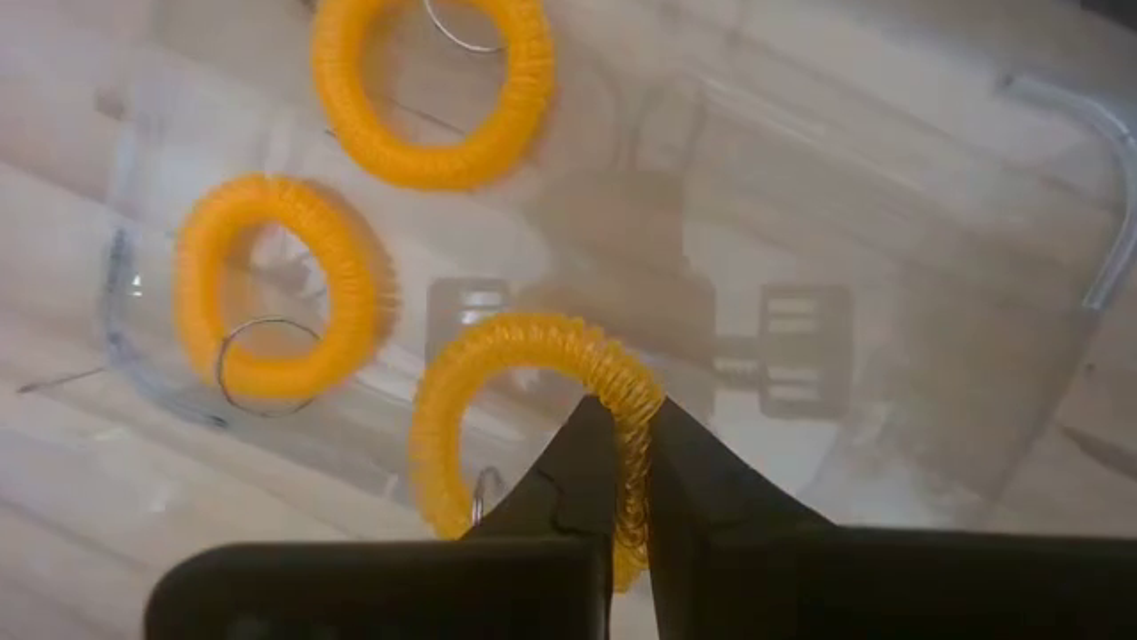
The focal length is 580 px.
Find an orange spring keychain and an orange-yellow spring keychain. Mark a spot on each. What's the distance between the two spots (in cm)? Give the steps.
Orange spring keychain: pixel (254, 201), depth ≈ 13.5 cm
Orange-yellow spring keychain: pixel (551, 340), depth ≈ 10.9 cm
Gap across the image ≈ 7.7 cm
Depth gap = 13.5 − 10.9 = 2.6 cm
Total distance = √(gap across the image² + depth gap²) = √(7.7² + 2.6²) = 8.1 cm
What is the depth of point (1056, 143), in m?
0.125
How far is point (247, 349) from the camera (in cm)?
14.7
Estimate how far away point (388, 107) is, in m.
0.134
